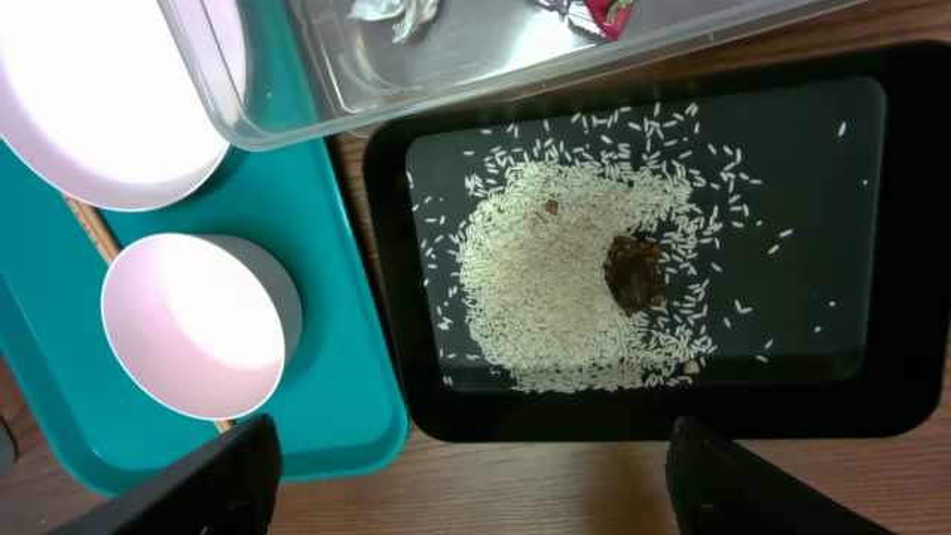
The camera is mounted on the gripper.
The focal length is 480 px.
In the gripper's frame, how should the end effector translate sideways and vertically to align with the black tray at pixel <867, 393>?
Right 0.218 m, down 0.103 m
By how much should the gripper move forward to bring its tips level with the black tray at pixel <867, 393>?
0.141 m
